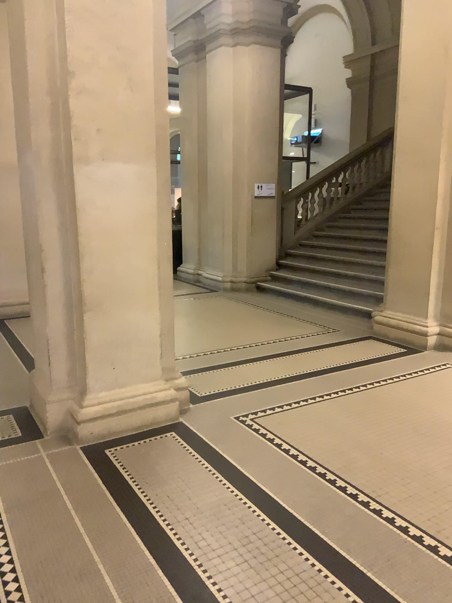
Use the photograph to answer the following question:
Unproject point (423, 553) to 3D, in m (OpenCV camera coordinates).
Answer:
(0.86, 1.12, 2.17)

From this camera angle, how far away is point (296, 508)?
8.15 feet

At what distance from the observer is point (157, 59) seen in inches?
127

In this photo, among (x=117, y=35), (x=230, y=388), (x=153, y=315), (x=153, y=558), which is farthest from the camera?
(x=230, y=388)

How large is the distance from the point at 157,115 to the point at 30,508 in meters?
2.40

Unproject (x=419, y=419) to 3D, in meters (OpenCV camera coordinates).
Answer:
(1.34, 0.86, 3.48)

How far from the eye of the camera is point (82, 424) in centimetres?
320

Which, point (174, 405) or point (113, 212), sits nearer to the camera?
point (113, 212)

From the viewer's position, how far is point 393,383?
4.16m

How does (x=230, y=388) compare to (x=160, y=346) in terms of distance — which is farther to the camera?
(x=230, y=388)

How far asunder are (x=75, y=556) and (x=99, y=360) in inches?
52.0

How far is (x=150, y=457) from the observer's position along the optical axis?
9.80 ft

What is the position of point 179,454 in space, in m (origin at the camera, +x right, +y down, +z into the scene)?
(-0.28, 0.96, 3.02)

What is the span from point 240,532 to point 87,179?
84.1 inches

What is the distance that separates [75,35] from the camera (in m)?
2.86

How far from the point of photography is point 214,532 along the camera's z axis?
2303 millimetres

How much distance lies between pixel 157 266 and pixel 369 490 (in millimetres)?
1894

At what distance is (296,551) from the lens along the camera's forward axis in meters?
2.19

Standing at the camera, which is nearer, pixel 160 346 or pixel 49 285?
pixel 49 285

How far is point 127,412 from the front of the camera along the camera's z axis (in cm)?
334

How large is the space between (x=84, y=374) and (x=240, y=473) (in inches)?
46.3

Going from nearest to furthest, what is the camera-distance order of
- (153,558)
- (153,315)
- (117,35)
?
(153,558), (117,35), (153,315)

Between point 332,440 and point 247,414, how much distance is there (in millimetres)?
655
